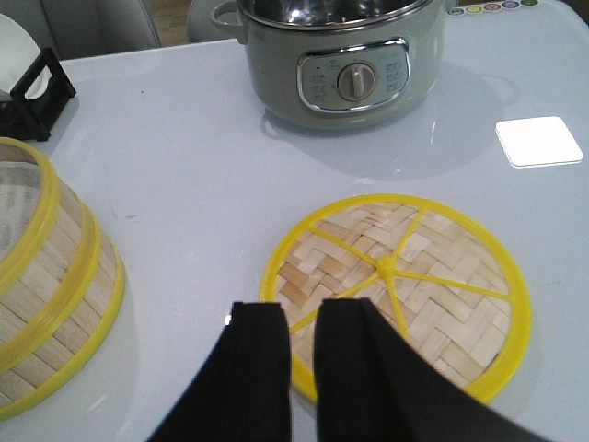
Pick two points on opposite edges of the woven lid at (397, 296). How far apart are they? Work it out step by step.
Real size ≈ 21.7 cm
Opposite edges: (260, 295), (527, 298)
Size in pixels = √((527 − 260)² + (298 − 295)²) = 267 px
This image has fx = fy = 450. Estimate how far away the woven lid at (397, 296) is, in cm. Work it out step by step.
Depth = focal length × real size ÷ size in pixels = 450 × 21.7 ÷ 267 = 36.6 cm
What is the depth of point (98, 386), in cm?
38.1
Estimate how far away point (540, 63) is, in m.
0.604
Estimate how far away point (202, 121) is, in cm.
62.2
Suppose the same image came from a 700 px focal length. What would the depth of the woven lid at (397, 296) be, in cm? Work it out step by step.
Depth = focal length × real size ÷ size in pixels = 700 × 21.7 ÷ 267 = 56.9 cm
